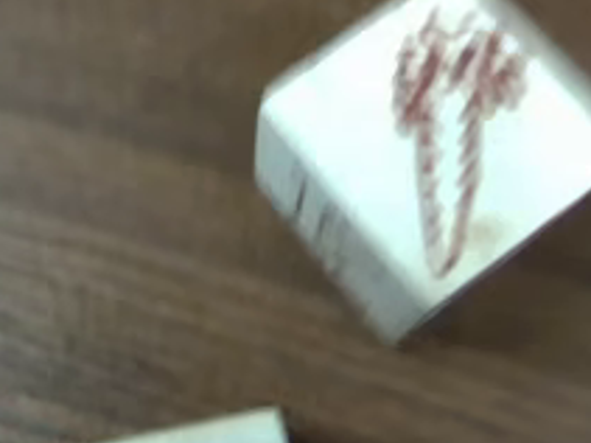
1. Is the spot at (x=424, y=71) in excess of 7 in from the lens?
no
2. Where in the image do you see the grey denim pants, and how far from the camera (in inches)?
not in the image
3. How far away from the viewer does the spot at (x=441, y=393) sit, in inches? Just the number.
5.0
